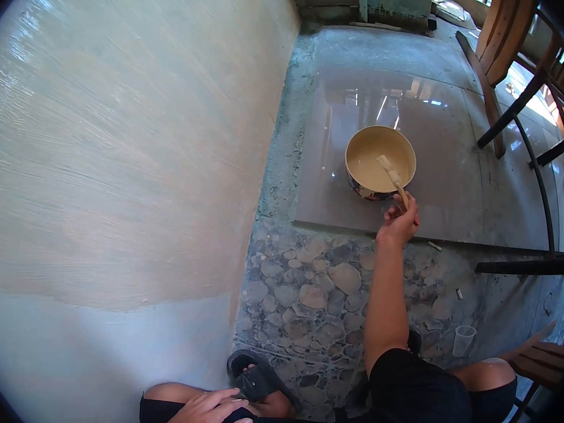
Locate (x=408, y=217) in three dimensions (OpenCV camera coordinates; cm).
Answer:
(25.8, 1.3, 38.8)

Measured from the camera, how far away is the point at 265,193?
659mm

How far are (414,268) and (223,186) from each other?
21.28 inches

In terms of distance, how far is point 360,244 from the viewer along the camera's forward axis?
567mm

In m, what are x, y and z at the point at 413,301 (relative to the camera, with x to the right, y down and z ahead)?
(0.371, 0.256, 0.492)

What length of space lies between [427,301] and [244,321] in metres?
0.545

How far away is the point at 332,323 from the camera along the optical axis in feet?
1.762

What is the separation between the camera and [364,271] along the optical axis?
1.795 ft

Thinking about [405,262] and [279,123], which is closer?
[405,262]

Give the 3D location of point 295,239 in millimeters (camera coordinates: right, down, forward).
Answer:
(39, 78, 608)

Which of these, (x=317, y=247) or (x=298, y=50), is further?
(x=298, y=50)

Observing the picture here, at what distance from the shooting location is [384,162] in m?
0.436

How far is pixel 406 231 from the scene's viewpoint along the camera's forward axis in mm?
386

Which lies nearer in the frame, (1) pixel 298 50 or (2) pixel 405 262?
(2) pixel 405 262

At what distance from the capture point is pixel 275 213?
25.07 inches

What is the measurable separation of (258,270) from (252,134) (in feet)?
1.265

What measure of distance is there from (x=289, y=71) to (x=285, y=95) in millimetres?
132

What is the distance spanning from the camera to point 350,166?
625 mm

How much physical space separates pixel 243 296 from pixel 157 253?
14.66 inches

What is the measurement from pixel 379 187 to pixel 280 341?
566mm

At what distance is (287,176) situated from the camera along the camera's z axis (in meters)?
0.655
